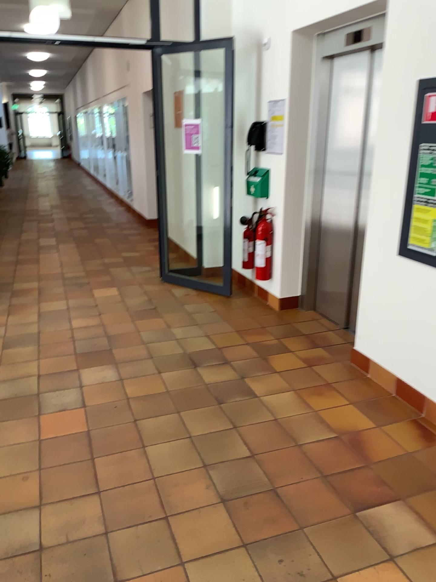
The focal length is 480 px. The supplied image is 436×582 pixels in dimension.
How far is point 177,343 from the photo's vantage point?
12.0 ft

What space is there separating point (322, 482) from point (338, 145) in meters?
2.65

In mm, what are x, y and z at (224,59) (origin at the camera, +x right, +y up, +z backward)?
(66, 1920, -4113)

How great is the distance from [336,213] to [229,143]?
114 centimetres

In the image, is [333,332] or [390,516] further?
[333,332]

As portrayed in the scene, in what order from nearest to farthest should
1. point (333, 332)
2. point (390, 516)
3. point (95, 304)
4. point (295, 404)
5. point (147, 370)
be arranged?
point (390, 516) → point (295, 404) → point (147, 370) → point (333, 332) → point (95, 304)

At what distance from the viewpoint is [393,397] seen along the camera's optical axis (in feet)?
9.57

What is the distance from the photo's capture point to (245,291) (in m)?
4.76

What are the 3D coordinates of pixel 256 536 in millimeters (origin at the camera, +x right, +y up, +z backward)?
(158, -1004, -1926)

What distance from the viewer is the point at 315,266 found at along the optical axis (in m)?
4.25

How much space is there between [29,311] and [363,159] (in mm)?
3044

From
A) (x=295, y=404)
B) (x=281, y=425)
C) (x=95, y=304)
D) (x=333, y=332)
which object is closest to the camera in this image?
(x=281, y=425)

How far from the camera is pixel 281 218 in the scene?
4156mm

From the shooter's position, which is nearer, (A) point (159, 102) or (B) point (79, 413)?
(B) point (79, 413)

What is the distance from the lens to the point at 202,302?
449 cm

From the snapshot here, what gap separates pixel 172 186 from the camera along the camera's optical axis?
193 inches

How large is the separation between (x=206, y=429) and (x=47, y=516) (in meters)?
0.90

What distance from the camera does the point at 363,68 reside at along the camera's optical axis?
11.5ft

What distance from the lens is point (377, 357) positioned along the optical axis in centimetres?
319

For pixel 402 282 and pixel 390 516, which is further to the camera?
pixel 402 282

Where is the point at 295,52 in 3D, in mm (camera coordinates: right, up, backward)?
(608, 1807, -3758)

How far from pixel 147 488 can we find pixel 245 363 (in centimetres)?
133

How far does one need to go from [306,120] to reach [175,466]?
2.89 meters
